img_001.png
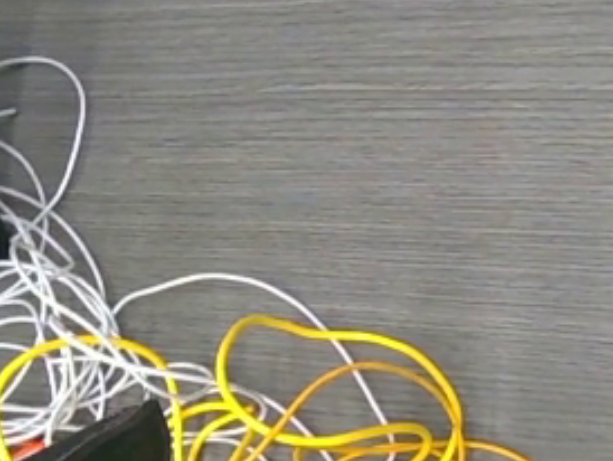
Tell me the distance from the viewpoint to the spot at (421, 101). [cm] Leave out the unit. 32.3
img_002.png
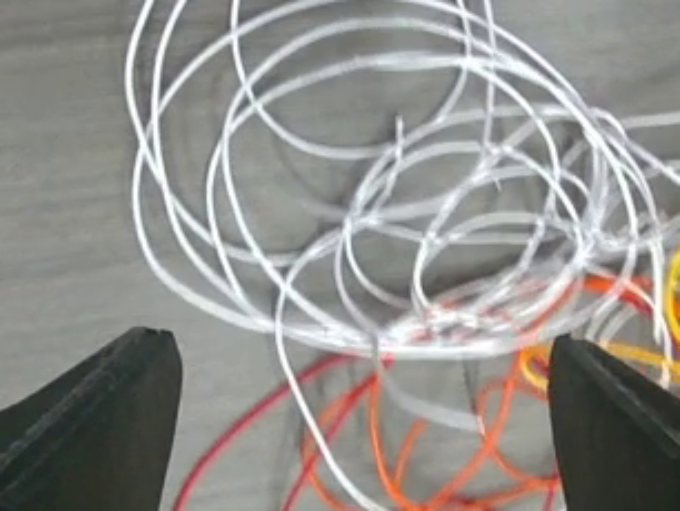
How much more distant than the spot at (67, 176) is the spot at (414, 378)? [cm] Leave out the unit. 4.4
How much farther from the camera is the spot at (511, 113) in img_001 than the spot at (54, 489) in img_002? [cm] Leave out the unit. 21.8
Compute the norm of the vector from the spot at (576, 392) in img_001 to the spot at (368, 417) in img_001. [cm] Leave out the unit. 7.2
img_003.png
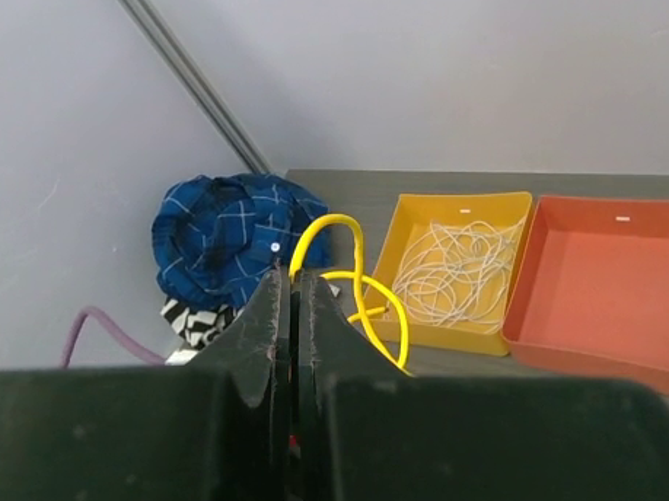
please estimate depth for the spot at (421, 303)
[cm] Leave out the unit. 75.8
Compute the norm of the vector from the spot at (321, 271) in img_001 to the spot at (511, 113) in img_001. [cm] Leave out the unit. 8.8
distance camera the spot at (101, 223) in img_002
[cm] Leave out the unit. 25.1
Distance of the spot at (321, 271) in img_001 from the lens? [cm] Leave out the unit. 31.9
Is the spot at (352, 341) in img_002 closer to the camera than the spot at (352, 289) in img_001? yes
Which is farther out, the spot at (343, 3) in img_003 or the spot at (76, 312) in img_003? spot at (76, 312) in img_003
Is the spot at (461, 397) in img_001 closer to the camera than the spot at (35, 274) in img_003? yes
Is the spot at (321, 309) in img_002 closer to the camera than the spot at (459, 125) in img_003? yes
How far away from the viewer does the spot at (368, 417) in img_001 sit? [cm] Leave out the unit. 29.8
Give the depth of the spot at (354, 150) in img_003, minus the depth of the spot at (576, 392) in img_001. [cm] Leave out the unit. 67.2
